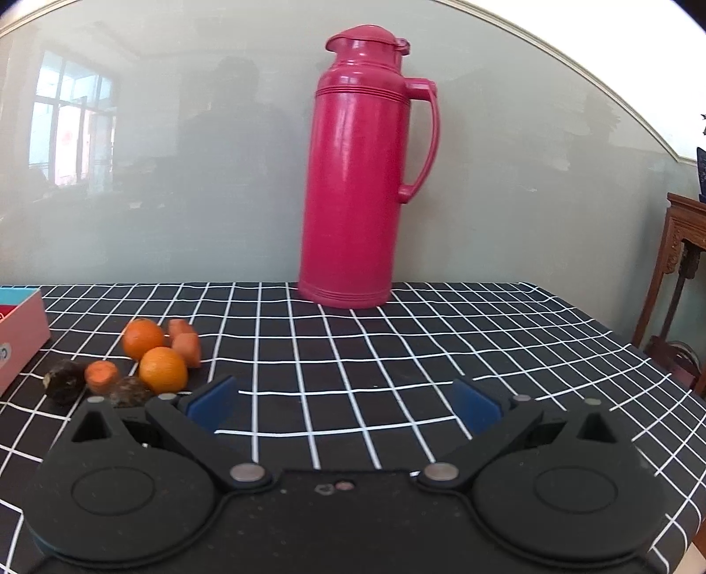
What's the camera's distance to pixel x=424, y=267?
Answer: 577mm
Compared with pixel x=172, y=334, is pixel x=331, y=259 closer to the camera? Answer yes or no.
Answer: no
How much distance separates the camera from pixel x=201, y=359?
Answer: 283mm
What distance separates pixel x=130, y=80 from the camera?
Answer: 343mm
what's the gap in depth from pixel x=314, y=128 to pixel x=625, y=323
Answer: 459mm
